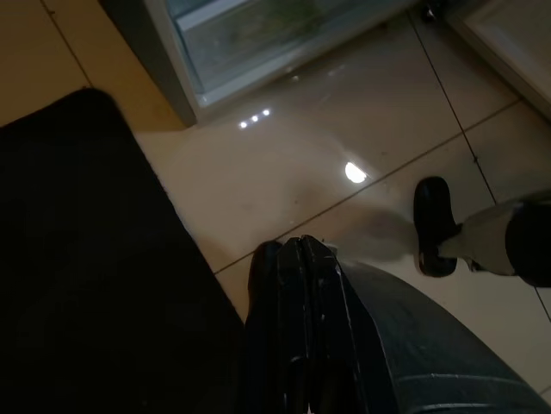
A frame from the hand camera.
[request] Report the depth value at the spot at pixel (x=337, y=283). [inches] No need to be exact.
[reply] 3
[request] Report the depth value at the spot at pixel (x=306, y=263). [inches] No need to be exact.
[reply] 4
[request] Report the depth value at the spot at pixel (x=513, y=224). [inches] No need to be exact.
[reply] 15
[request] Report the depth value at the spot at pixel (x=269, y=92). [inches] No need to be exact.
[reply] 25
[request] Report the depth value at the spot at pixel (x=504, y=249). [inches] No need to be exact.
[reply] 16
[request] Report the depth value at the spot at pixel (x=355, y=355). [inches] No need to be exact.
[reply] 3
